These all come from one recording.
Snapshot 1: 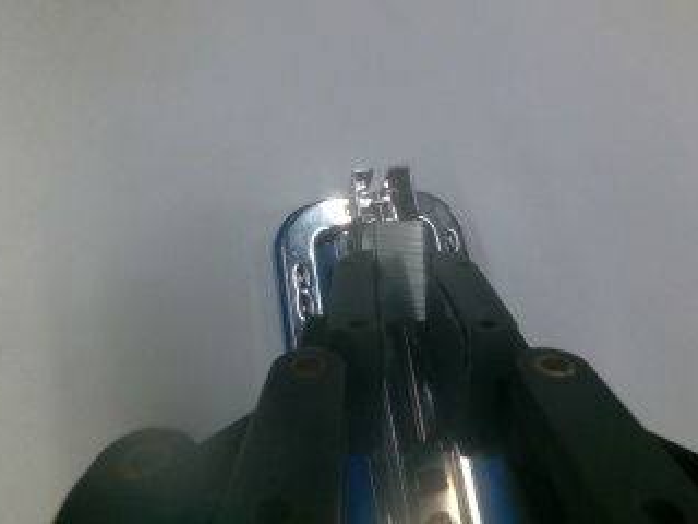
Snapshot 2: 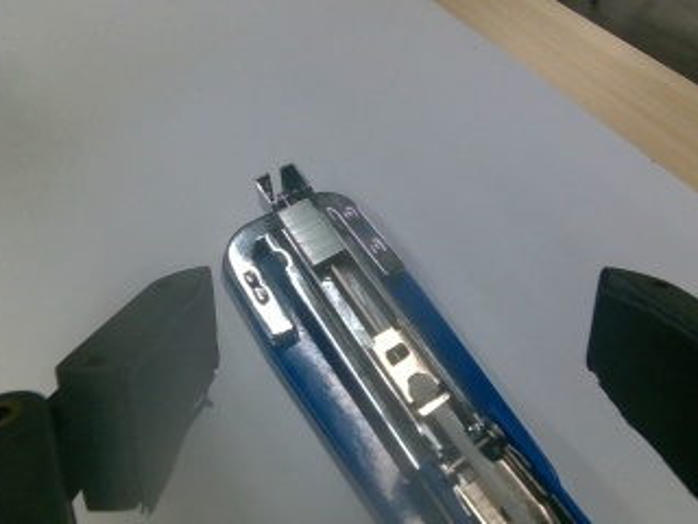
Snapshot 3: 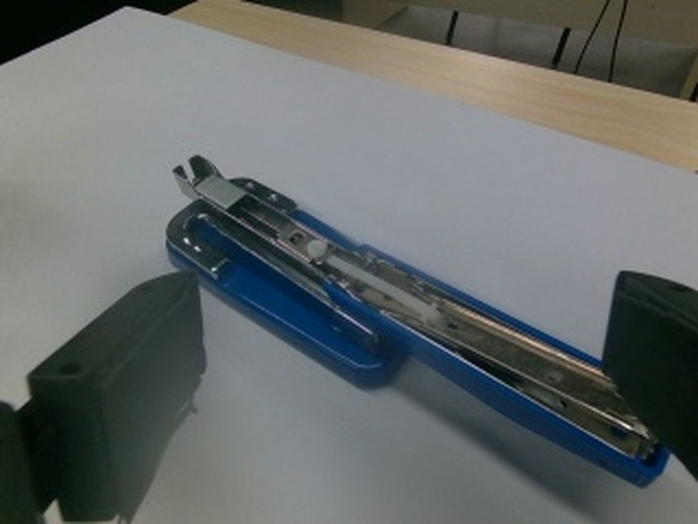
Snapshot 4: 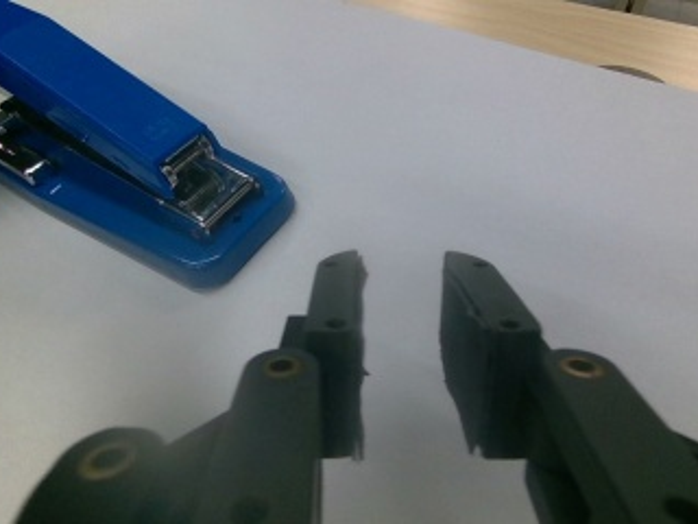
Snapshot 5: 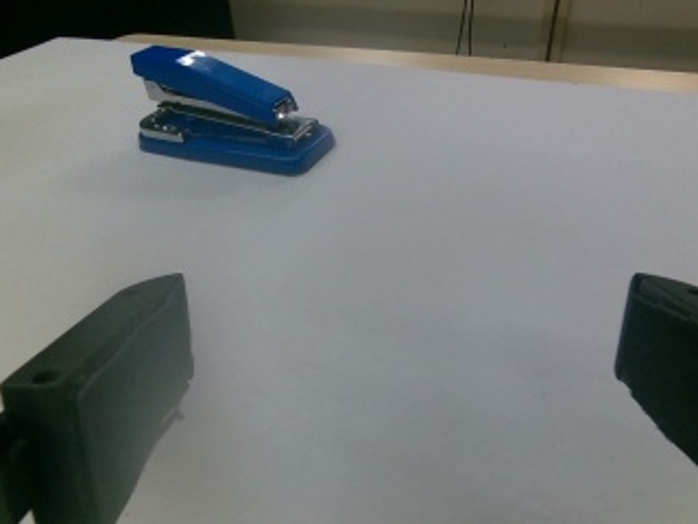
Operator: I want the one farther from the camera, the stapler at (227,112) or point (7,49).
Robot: point (7,49)
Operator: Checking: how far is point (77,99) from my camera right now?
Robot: 0.416 m
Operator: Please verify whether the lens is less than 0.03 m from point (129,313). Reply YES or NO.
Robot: NO
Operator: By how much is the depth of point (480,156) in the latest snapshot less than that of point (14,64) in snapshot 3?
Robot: 0.151 m
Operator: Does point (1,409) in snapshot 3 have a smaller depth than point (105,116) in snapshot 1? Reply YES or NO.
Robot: YES
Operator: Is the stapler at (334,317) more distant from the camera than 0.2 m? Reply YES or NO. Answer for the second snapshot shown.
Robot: NO
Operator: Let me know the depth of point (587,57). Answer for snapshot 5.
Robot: 1.292 m
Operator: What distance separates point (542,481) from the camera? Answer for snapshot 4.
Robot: 0.070 m
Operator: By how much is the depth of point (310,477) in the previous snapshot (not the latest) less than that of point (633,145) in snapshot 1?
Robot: 0.122 m
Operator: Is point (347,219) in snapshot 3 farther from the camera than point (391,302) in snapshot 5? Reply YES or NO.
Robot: YES
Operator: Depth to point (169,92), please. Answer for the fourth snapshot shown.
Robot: 0.227 m
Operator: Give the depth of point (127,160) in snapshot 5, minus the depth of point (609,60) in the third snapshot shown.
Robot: -1.180 m
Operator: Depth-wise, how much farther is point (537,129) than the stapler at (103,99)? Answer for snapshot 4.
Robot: 0.041 m
